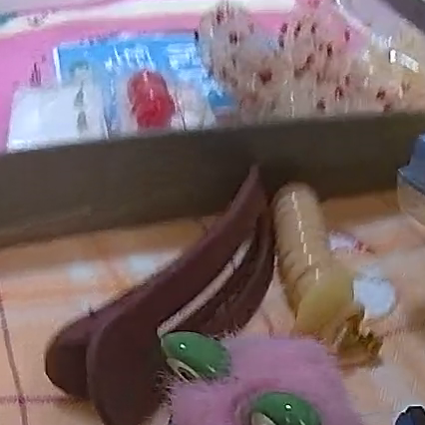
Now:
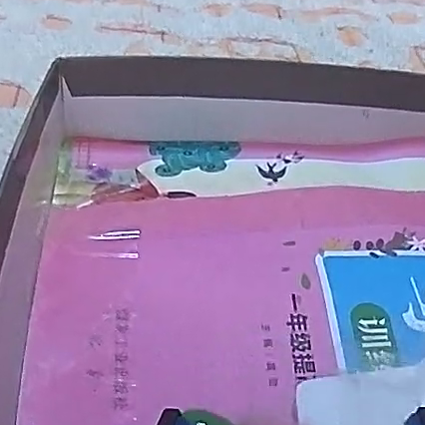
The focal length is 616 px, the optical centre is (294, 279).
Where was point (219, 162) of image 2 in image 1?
[4, 22]
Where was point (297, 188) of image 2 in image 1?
[51, 26]
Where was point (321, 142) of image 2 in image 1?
[72, 2]
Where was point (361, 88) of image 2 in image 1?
out of view
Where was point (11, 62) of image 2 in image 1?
out of view
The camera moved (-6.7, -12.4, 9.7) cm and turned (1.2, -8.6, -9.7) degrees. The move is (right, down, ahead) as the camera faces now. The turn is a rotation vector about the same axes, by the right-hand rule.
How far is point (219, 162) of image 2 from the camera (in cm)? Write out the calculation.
Match in image 1: (4, 22)
Lens distortion: too large to triangulate
Estimated depth ≈ 24.3 cm
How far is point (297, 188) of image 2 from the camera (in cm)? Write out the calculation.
Match in image 1: (51, 26)
Lens distortion: too large to triangulate
Estimated depth ≈ 23.9 cm
